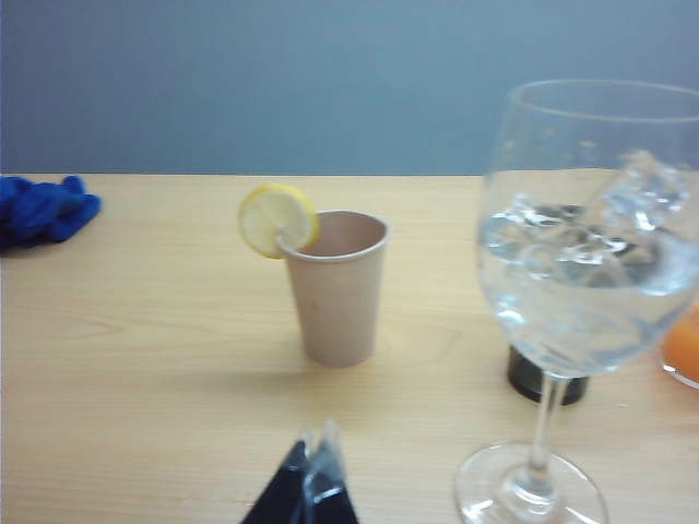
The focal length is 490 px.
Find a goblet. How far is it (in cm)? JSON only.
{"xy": [583, 284], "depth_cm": 15.2}
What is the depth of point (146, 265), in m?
0.486
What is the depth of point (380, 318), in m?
0.399
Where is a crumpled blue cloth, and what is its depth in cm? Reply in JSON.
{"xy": [43, 207], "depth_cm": 51.0}
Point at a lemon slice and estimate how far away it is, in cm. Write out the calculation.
Position in the image: (277, 218)
Edges: (242, 236), (310, 202)
Size in the image = √((310 − 242)² + (236 − 202)²) = 76 px
Physical size ≈ 5.3 cm
Depth = focal length × physical size ÷ size in the image = 490 × 5.3 ÷ 76 = 34.2 cm
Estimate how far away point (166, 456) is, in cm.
28.3
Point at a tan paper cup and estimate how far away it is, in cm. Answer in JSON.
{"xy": [338, 286], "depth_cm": 30.6}
